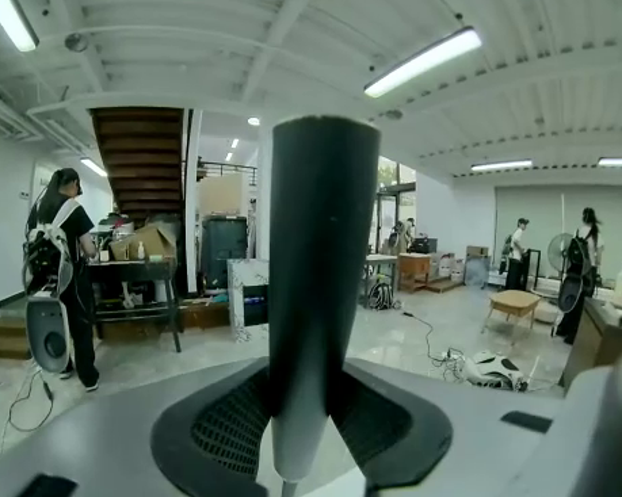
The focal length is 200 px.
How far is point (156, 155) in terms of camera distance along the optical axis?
2.58 metres

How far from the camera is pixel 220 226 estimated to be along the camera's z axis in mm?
2423

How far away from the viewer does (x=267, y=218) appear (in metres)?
2.45

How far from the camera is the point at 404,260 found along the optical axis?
13.551 ft

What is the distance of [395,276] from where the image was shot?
3463 millimetres

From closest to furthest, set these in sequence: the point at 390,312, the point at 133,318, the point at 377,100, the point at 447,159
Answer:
1. the point at 133,318
2. the point at 377,100
3. the point at 390,312
4. the point at 447,159

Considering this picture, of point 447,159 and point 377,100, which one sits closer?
point 377,100

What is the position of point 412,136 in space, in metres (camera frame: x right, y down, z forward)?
(1.796, -1.994, 3.242)

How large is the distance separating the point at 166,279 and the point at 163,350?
728 millimetres

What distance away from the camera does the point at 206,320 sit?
83.58 inches

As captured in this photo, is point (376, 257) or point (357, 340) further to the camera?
point (376, 257)

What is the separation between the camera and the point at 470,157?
3615 mm

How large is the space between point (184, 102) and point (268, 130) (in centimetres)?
109.0

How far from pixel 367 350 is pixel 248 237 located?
6.988 ft

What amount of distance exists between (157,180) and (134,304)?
2.33 m

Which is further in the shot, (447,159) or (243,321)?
(447,159)

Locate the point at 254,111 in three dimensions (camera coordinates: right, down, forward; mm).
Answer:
(-698, -1769, 2327)

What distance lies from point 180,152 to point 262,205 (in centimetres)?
174.1

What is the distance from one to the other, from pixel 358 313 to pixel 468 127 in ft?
11.24

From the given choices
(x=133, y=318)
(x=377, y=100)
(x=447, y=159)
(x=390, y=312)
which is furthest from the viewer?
(x=447, y=159)

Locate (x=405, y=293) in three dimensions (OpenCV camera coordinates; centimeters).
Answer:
(194.7, 89.0, 395.2)

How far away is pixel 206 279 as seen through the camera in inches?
92.32

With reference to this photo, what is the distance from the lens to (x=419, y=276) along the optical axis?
4.20 meters
